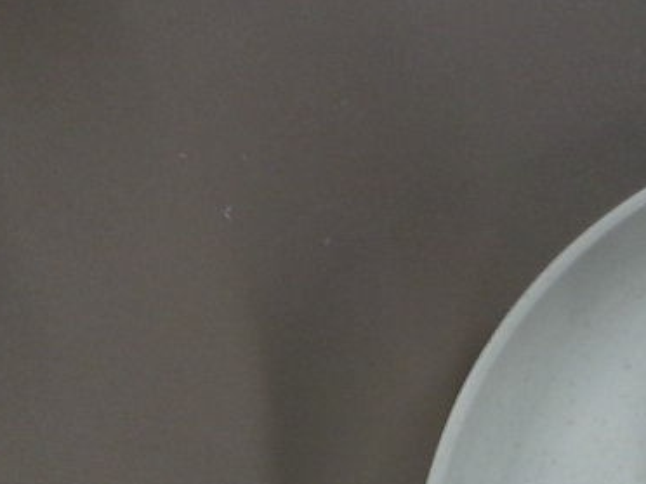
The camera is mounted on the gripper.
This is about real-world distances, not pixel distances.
1. Judging from the image, how far is point [108, 455] from point [462, 130]?
11.1 centimetres
2. Tell me how far into the scene point [108, 455] sits, measured from the camera.
18.2 centimetres
3. distance from camera to point [145, 165]?
18.9 centimetres
4. How far from the camera would you say point [641, 148] is?
19.0 centimetres
5. What depth does the camera see point [134, 188] at?
18.8 centimetres
6. From the camera, how far is point [462, 130]?
19.0 centimetres
7. Please tell me the depth of point [21, 9] as seen from the camera.
19.2 centimetres
8. What's the distance from my viewpoint to point [410, 75]?
19.1 centimetres
